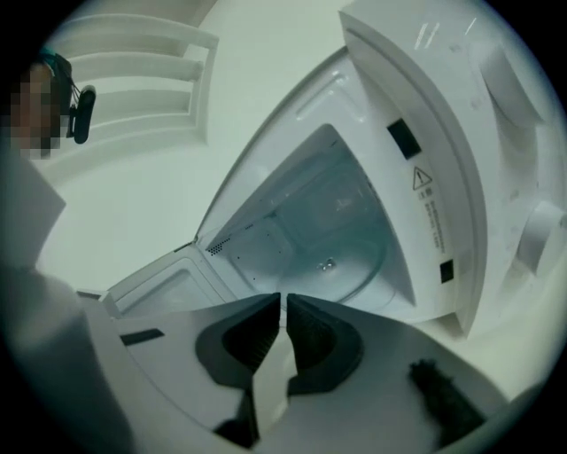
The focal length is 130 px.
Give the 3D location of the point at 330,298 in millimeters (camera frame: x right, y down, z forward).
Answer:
(90, 143, 230)

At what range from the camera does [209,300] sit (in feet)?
0.783

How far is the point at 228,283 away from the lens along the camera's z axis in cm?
28.0

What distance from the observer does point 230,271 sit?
0.961ft

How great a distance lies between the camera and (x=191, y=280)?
0.228m

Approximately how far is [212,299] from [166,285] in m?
0.096

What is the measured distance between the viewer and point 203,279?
0.804ft

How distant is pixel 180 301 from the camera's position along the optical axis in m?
0.198

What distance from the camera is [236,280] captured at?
0.293 metres

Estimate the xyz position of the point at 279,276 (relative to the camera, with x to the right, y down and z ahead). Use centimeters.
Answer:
(-1.4, 15.0, 37.0)

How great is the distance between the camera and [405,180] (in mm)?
87

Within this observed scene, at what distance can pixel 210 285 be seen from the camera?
251mm

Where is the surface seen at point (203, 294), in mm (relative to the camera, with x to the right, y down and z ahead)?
(-169, 147, 234)
